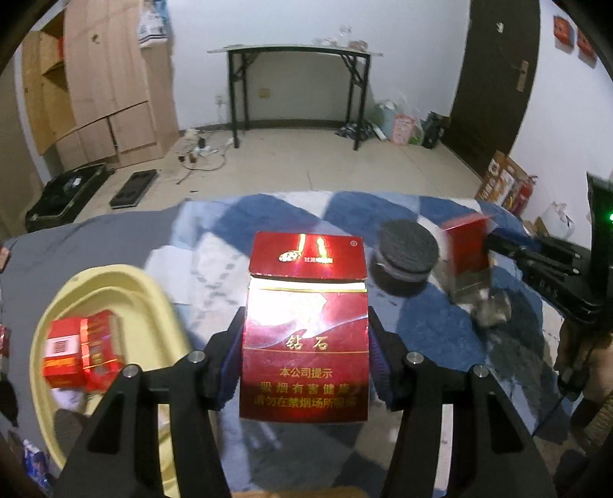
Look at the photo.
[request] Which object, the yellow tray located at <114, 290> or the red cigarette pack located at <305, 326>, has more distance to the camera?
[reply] yellow tray
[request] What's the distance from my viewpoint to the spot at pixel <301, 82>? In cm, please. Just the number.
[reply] 149.7
